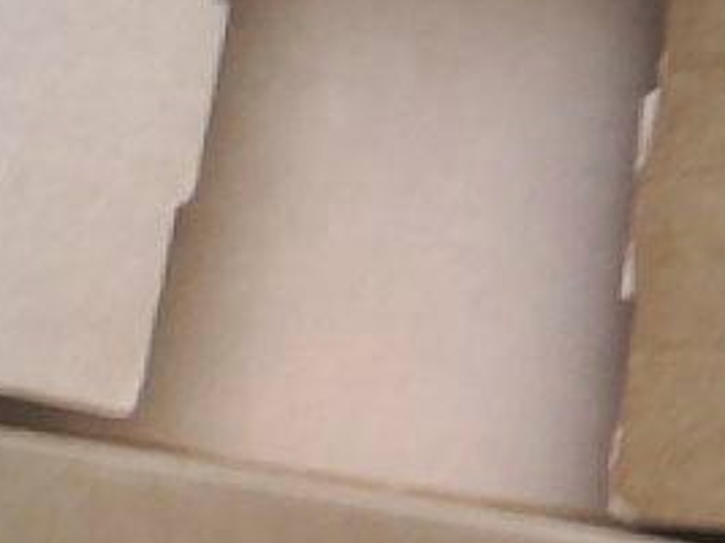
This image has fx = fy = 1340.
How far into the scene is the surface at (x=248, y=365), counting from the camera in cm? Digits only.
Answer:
37.3
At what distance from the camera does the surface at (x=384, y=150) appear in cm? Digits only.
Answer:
38.7
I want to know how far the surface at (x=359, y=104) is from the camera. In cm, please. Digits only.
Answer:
39.2
